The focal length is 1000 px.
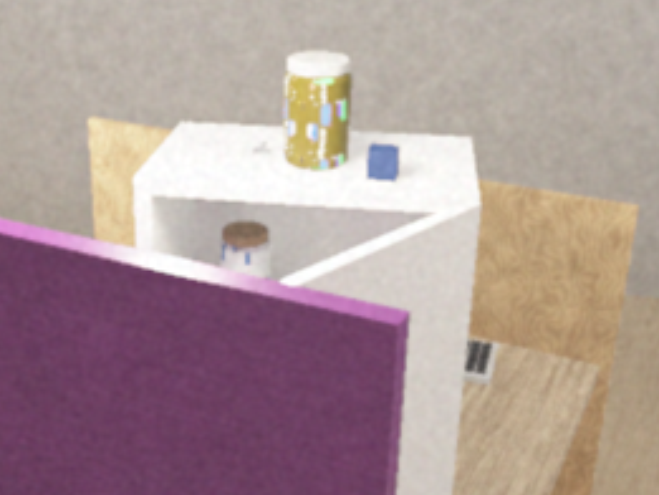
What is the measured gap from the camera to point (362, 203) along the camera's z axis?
109.7 cm

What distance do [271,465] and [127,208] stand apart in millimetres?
1616

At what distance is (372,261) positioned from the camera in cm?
94.7

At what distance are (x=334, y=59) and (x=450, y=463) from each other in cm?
49.2

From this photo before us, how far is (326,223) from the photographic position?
135.9 centimetres

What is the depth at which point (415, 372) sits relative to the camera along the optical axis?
1068 millimetres

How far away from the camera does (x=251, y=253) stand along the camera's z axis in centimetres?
123.7

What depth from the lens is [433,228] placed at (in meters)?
1.014

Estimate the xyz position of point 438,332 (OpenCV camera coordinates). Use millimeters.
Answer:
(116, 91, 1081)

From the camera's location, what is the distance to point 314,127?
112.7 centimetres

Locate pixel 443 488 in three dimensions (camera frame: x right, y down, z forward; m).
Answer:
(0.134, 0.286, 1.196)

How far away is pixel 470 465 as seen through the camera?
4.772 feet

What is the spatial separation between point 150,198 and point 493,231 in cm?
88.6

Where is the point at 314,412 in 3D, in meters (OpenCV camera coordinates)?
(-0.009, 0.100, 0.602)

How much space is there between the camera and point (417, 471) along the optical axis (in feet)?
3.724
